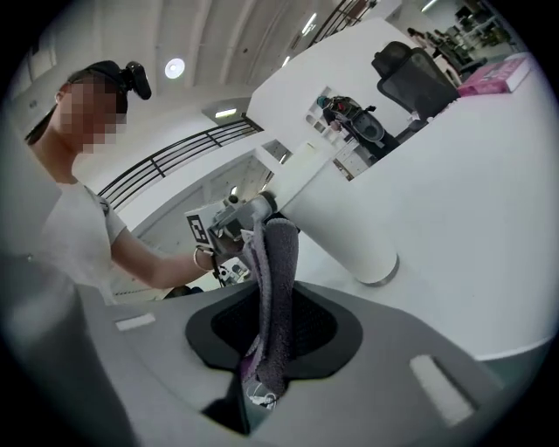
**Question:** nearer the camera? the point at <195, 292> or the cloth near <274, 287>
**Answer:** The cloth near <274, 287>

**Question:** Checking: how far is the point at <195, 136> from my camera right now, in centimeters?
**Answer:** 270.7 cm

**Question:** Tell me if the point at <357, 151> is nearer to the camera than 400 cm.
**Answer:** Yes

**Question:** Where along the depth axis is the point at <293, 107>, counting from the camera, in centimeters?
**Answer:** 271.7 cm

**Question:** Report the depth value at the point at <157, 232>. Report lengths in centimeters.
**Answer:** 238.9 cm

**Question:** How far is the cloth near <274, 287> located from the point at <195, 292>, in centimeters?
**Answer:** 154.8 cm

